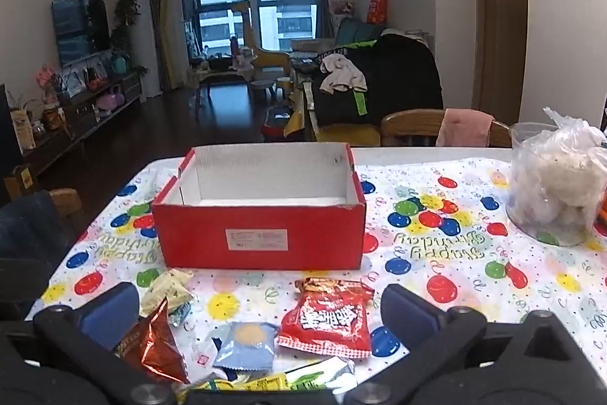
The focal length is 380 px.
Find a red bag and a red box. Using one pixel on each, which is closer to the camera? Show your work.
Red bag: at (326, 322), depth ≈ 39.3 cm
Red box: at (237, 207), depth ≈ 46.4 cm
Depths: 39.3 < 46.4
Closer: red bag
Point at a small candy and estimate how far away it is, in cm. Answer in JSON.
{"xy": [248, 347], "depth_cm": 37.3}
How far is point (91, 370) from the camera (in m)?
0.061
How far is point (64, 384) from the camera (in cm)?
5.4
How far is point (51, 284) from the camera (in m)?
0.513
